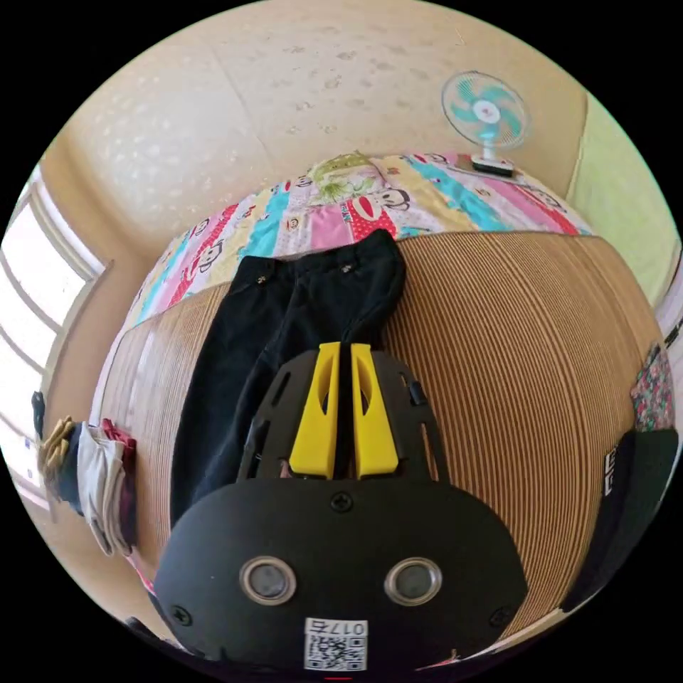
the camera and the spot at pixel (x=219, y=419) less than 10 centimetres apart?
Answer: Nope
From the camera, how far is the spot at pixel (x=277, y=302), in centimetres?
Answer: 39.5 centimetres
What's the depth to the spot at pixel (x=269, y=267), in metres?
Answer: 0.443 metres
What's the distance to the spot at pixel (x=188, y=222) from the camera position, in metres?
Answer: 0.960 metres
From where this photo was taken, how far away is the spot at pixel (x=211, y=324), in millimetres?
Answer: 420 millimetres
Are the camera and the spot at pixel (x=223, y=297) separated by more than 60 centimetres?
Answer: Nope
